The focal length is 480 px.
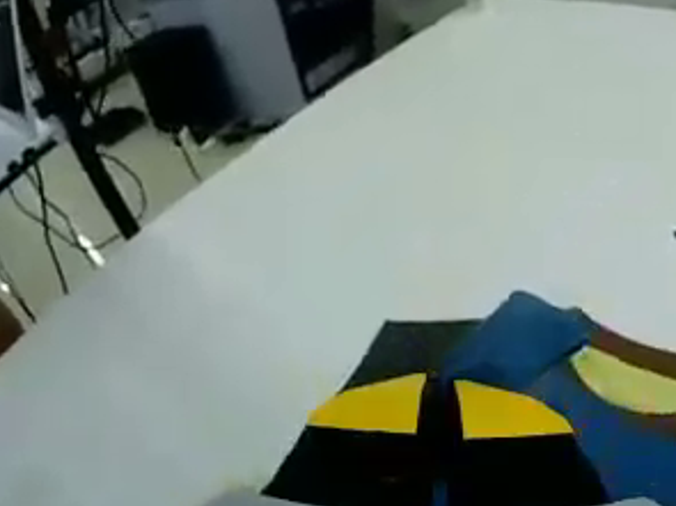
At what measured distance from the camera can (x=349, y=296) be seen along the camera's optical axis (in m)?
0.371

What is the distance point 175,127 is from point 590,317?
2.548 metres

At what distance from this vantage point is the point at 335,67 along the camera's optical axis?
2.166 metres

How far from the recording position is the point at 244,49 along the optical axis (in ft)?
6.853

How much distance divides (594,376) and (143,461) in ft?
0.990

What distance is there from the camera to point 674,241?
12.11 inches

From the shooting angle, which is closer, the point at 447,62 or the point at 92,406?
the point at 92,406

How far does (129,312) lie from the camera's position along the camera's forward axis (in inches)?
16.56

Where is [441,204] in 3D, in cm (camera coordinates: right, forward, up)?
(9.1, 42.0, 4.2)

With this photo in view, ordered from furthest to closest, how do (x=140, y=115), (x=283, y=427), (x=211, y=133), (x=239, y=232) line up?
1. (x=140, y=115)
2. (x=211, y=133)
3. (x=239, y=232)
4. (x=283, y=427)

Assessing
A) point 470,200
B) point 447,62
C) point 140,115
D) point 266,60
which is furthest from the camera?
point 140,115

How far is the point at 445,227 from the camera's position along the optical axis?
396 millimetres

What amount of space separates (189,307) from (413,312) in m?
0.193

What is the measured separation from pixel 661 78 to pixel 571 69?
122 millimetres

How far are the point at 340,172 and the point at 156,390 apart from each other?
28.2cm

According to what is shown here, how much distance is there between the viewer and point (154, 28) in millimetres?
2433

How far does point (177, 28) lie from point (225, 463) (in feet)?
8.228

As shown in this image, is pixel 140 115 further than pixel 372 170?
Yes

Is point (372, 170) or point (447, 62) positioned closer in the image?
point (372, 170)

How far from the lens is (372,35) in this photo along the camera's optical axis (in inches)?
87.82

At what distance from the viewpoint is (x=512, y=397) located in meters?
0.101

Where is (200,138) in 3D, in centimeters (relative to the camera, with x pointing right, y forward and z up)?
(-73.5, 242.9, 56.9)

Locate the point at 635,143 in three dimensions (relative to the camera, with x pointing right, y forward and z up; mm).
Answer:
(292, 403, 100)
